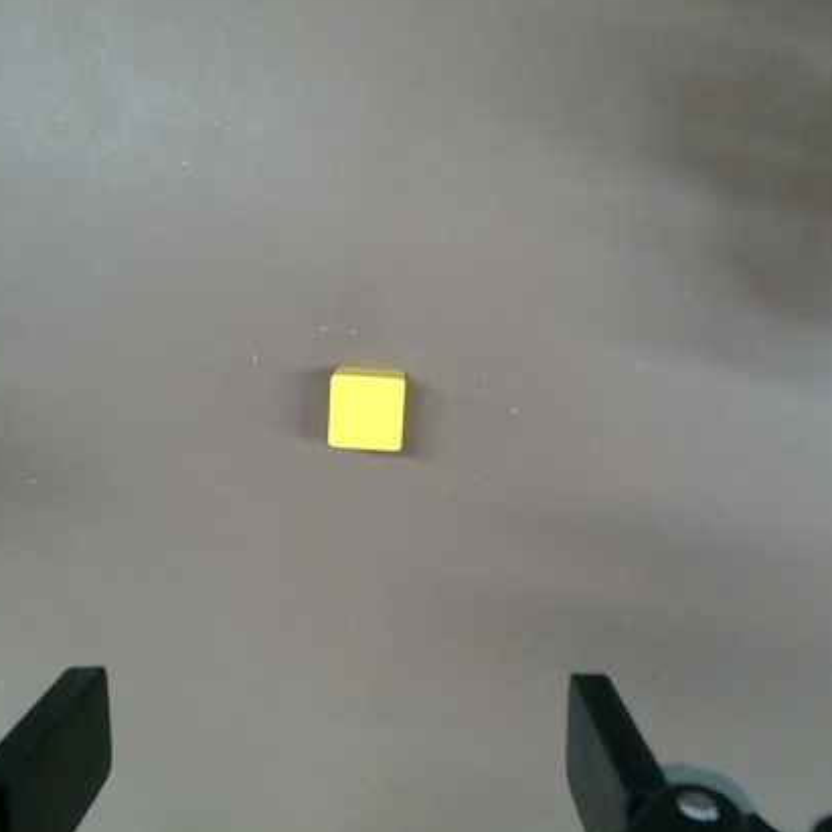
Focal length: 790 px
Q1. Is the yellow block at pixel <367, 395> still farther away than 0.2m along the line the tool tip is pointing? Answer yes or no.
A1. Yes

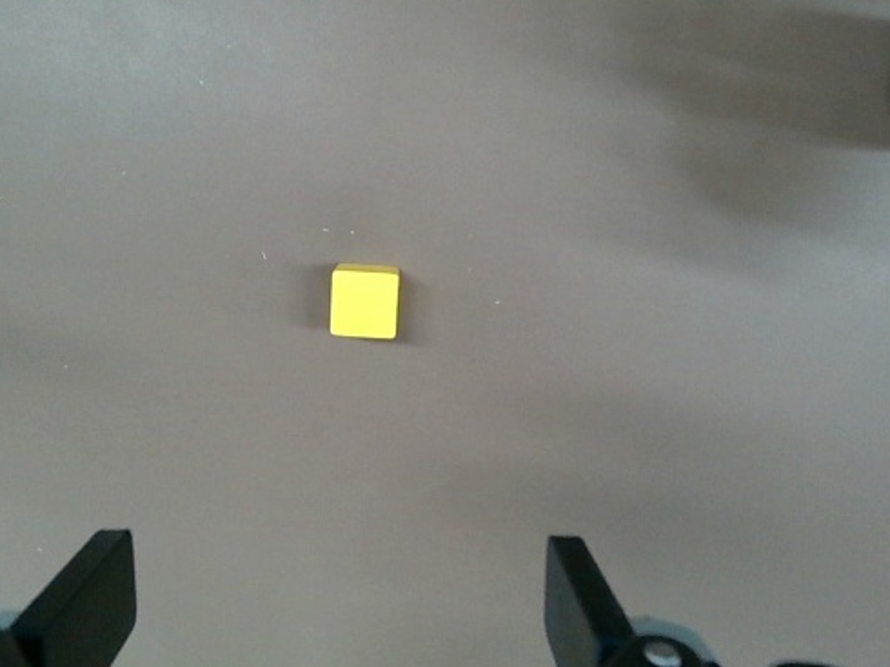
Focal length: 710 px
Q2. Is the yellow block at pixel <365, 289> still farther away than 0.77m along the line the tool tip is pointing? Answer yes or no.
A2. No

